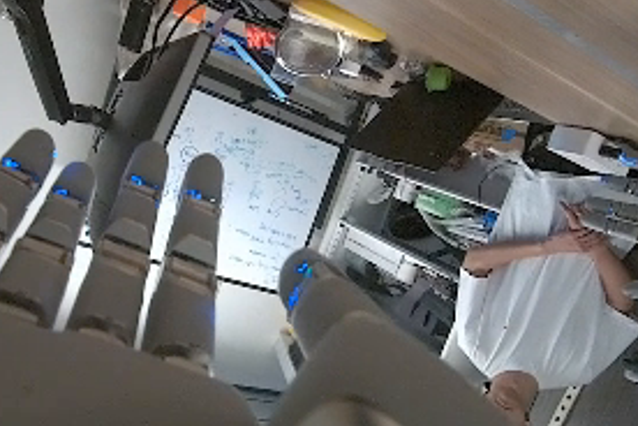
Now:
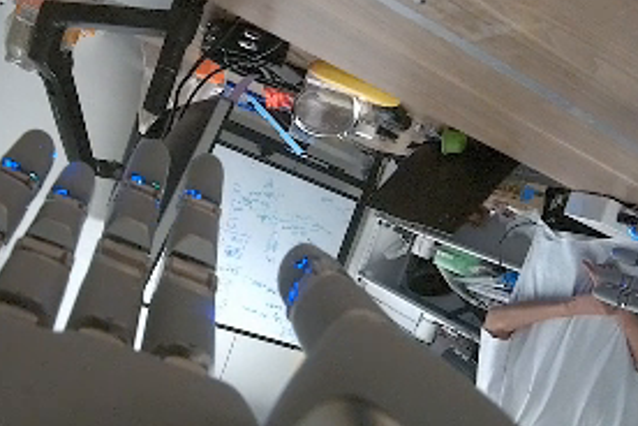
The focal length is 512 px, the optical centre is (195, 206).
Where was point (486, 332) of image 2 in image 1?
[465, 271]
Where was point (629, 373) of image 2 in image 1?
[601, 306]
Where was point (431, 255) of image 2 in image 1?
[413, 199]
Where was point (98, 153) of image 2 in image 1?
[74, 98]
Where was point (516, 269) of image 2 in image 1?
[495, 210]
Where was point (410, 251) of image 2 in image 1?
[392, 195]
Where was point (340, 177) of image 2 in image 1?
[325, 123]
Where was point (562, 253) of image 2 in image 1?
[541, 193]
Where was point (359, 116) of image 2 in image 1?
[343, 54]
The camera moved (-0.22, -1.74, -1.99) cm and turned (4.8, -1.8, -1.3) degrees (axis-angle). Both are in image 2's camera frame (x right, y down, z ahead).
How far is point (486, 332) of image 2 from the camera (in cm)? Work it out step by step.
Same point in image 1: (465, 271)
Lens distortion: small, but non-square pixels can throw off triangulation
Depth: about 192.9 cm
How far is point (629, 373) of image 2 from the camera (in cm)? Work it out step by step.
Same point in image 1: (601, 306)
Lens distortion: small, but non-square pixels can throw off triangulation
Depth: about 173.1 cm
